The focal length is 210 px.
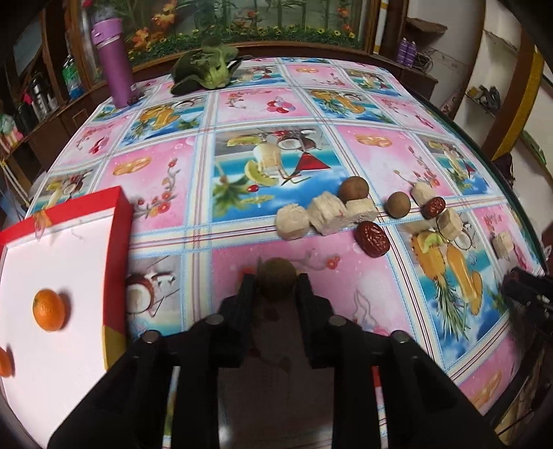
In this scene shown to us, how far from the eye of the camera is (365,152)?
206 millimetres

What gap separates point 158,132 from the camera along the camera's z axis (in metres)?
0.225

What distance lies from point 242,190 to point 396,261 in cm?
13.0

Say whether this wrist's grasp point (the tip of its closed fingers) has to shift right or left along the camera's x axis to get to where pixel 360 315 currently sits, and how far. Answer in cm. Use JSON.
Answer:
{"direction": "right", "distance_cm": 5.3}

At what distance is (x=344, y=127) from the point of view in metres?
0.232

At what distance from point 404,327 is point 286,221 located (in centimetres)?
10.6

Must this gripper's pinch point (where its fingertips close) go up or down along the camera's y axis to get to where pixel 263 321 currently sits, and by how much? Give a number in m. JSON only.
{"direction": "down", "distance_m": 0.019}

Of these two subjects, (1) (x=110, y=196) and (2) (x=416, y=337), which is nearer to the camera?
(2) (x=416, y=337)

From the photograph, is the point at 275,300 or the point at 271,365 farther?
the point at 275,300

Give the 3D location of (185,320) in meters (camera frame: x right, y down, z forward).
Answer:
(-0.052, 0.055, 0.110)

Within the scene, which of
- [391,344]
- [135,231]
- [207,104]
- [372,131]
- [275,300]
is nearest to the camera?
[391,344]

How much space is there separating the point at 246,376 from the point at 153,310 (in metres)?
0.070

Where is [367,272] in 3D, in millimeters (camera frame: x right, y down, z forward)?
(62, 30, 130)

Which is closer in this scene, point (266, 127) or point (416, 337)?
point (416, 337)

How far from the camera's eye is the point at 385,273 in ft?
0.424

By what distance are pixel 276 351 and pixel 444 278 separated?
13.9 cm

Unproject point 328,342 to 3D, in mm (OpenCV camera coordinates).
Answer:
(21, 44, 71)

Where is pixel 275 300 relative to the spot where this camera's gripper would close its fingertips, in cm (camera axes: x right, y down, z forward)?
(0.1, 0.8, -1.1)

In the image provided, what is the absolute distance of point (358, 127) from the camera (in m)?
0.236

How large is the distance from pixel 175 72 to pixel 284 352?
38.7cm

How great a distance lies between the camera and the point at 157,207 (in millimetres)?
157

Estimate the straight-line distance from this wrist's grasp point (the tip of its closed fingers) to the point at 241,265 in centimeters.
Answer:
2.3

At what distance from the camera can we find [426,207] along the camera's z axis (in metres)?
0.153

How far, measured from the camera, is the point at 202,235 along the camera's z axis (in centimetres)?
14.4

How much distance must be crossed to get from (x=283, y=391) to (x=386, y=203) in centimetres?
15.2

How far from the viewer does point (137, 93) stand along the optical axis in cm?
31.1

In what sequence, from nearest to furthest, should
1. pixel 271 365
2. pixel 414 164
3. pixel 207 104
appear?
pixel 271 365, pixel 414 164, pixel 207 104
